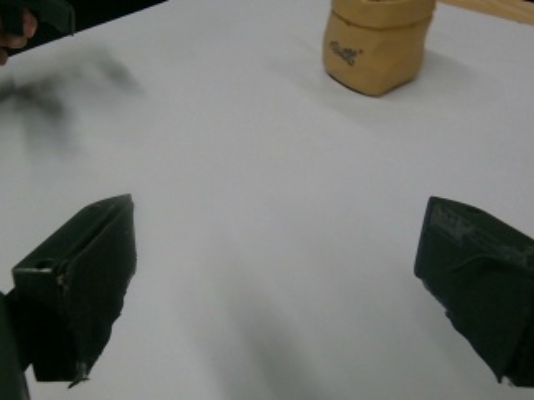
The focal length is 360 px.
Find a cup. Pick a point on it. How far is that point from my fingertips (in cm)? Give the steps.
Where the fingertips would meet: at (268, 220), depth: about 11.2 cm
Cup: at (377, 40), depth: about 26.9 cm
Forward = object depth - fingertip depth = 26.9 - 11.2 = 15.7 cm
Right of the fingertips: about 9.4 cm
Down from the fingertips: about -12.5 cm
Distance = sqrt(forward^2 + right^2 + down^2) = sqrt(15.7^2 + 9.4^2 + (-12.5)^2) = 22.2 cm
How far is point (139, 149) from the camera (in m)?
0.305
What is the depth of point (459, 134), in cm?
25.9
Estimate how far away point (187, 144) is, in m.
0.299
